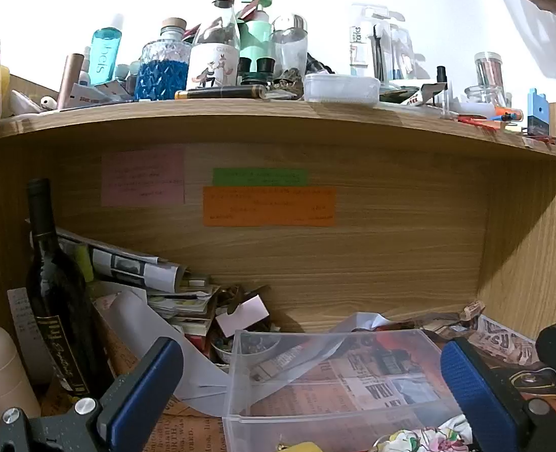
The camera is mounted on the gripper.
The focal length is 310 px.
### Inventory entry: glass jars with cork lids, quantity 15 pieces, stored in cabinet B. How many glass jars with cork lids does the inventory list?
15 pieces

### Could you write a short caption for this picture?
A cluttered wooden shelf unit with bottles, papers and plastic containers, seen from between two gripper fingers.

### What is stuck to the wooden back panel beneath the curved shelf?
Colored paper notes

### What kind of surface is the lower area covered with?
It seems to be covered with sheets of printed newspaper.

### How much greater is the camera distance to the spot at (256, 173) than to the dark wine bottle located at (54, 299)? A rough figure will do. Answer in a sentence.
The range offset of the spot at (256, 173) beyond the dark wine bottle located at (54, 299) is 23 centimeters.

